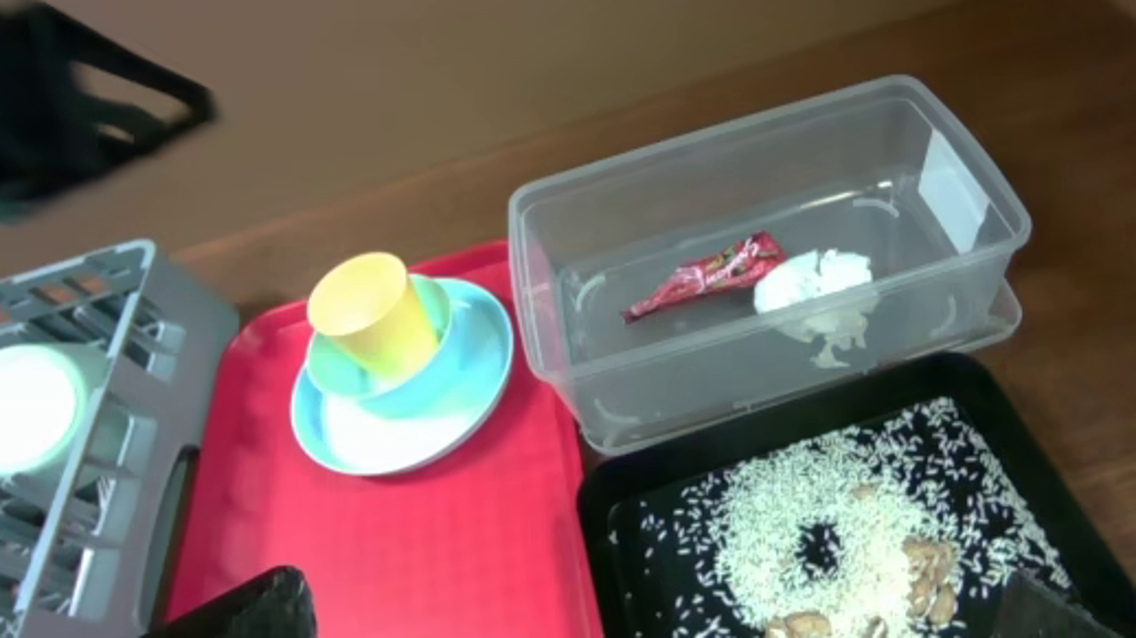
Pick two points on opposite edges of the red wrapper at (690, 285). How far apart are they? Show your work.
Real span ≈ 13.3 cm
Opposite edges: (622, 315), (780, 248)
Apparent span = √((780 − 622)² + (315 − 248)²) = 172 px
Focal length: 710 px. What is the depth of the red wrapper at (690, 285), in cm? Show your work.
Depth = focal length × real span ÷ apparent span = 710 × 13.3 ÷ 172 = 54.9 cm
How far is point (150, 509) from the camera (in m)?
0.500
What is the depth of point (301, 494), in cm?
52.9
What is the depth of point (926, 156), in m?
0.523
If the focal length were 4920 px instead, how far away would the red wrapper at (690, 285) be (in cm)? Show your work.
Depth = focal length × real span ÷ apparent span = 4920 × 13.3 ÷ 172 = 380.4 cm
